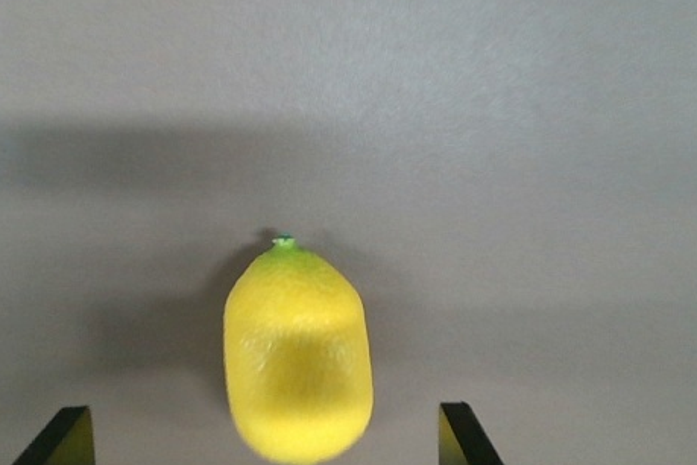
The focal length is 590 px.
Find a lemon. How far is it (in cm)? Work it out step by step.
Location: (296, 345)
Opposite edges: (225, 357), (367, 344)
Apparent size = √((367 - 225)² + (357 - 344)²) = 143 px
Real size ≈ 5.3 cm
Distance = focal length × real size / apparent size = 590 × 5.3 / 143 = 21.9 cm
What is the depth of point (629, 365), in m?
0.271
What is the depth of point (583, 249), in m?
0.262
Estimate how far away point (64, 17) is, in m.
0.242
